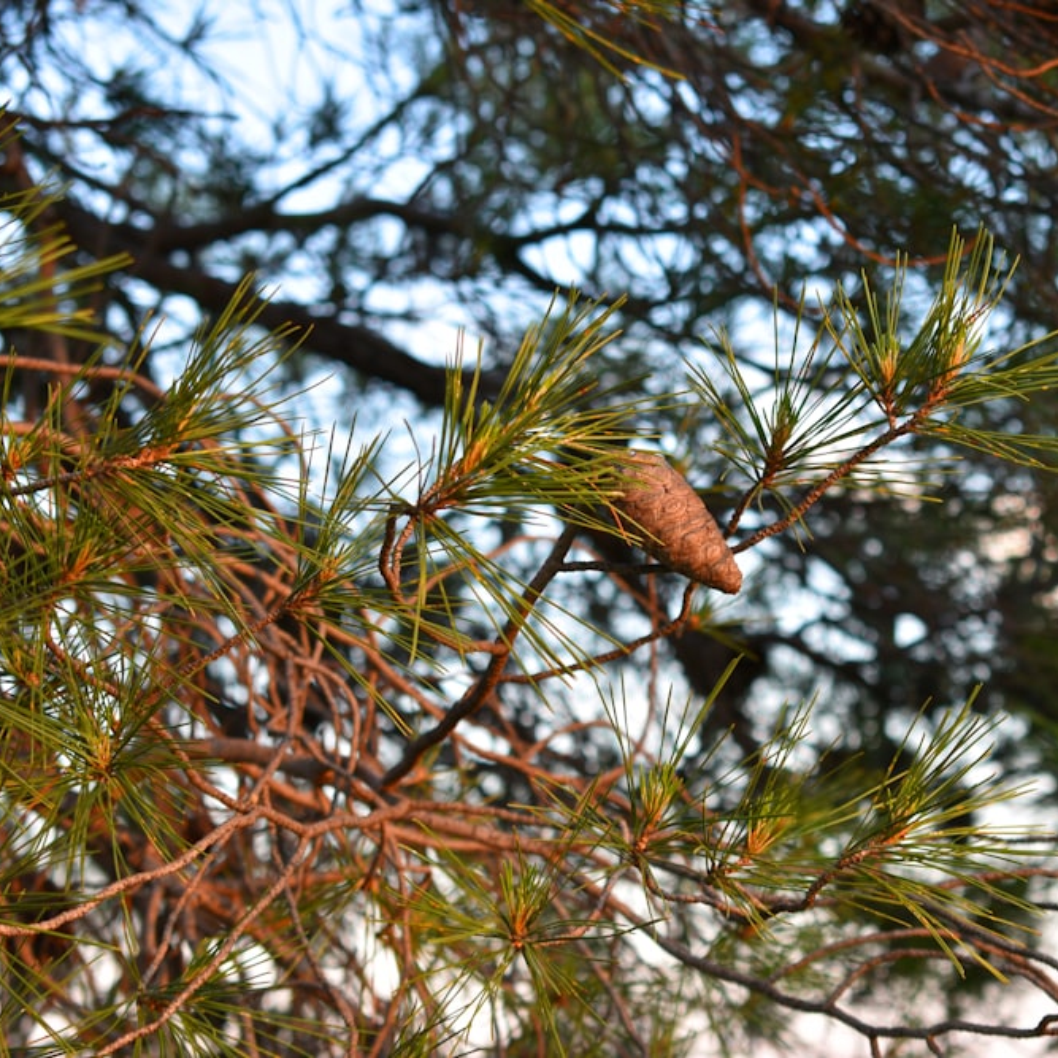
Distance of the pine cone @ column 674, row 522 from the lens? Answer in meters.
0.873 m
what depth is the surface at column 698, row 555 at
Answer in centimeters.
87.9 cm
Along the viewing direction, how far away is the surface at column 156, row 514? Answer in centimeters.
84.8 cm
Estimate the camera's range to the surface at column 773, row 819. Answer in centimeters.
95.7 cm
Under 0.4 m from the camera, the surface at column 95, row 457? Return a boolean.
false
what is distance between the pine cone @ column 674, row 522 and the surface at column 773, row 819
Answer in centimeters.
16.8 cm
